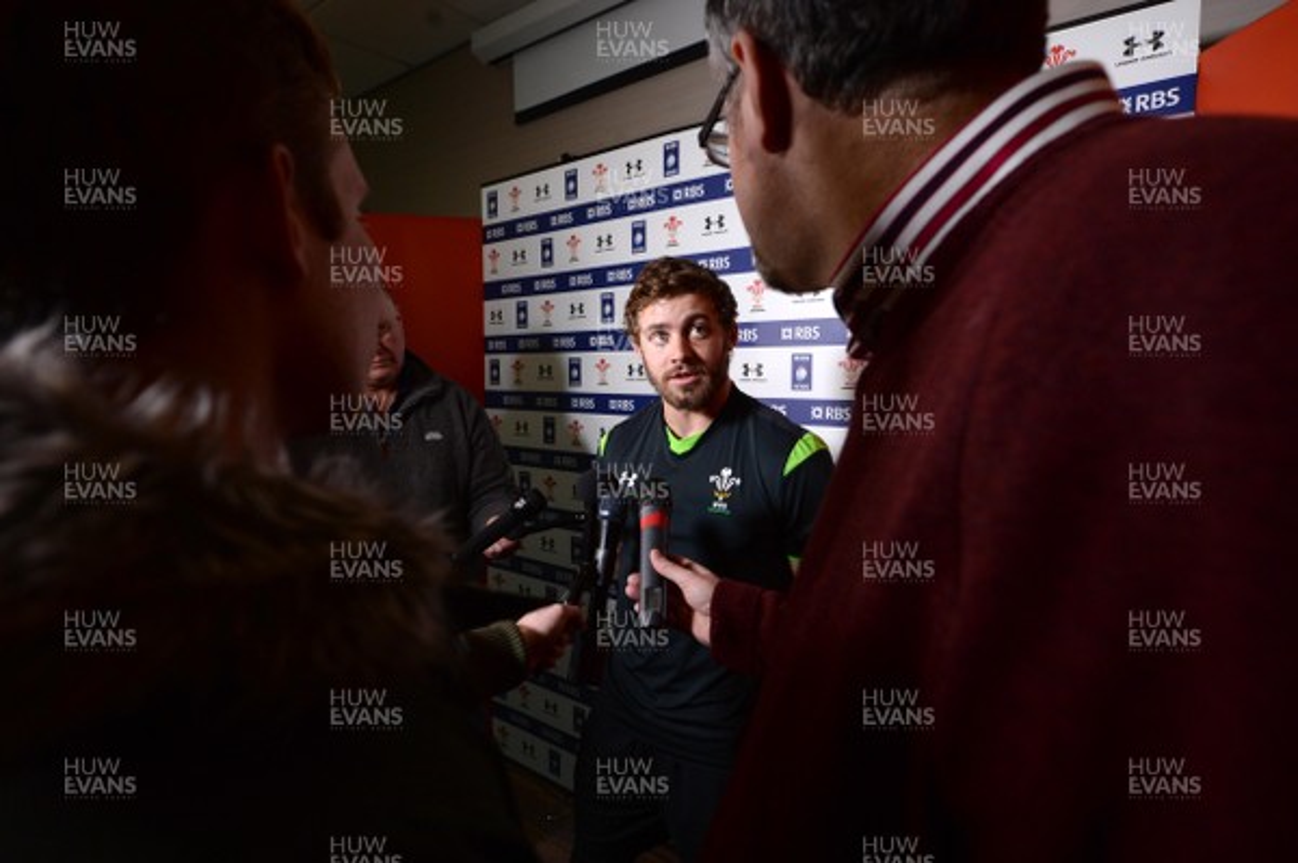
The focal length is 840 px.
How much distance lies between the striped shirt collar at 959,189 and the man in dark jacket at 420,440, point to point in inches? About 36.4 in, straight-line.
